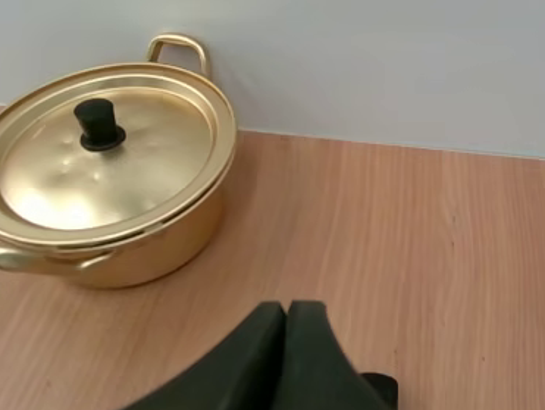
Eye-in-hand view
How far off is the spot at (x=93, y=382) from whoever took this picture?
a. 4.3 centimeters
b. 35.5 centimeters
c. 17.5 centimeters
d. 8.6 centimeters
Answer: b
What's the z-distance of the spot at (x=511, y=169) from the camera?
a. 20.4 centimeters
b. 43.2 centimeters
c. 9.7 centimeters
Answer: b
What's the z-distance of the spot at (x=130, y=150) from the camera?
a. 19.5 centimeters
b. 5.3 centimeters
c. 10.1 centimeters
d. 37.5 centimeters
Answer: d
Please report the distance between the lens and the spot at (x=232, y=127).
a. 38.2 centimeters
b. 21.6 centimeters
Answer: a
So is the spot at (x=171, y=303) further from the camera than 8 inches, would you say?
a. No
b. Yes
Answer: b
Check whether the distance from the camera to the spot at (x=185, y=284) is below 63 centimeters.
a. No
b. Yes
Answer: b
